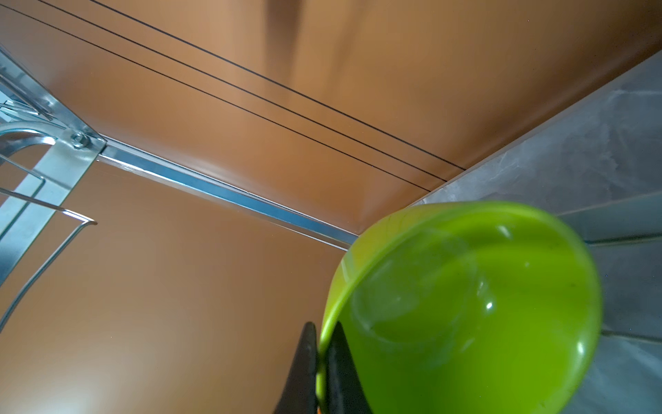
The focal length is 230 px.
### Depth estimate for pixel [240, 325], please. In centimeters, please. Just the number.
57.4

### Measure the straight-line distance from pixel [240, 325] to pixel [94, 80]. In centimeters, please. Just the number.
54.7

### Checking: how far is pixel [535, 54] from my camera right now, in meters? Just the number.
0.187

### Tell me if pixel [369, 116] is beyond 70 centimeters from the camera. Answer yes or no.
No

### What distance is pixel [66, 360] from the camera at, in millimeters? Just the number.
488

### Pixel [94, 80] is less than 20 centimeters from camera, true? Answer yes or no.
No

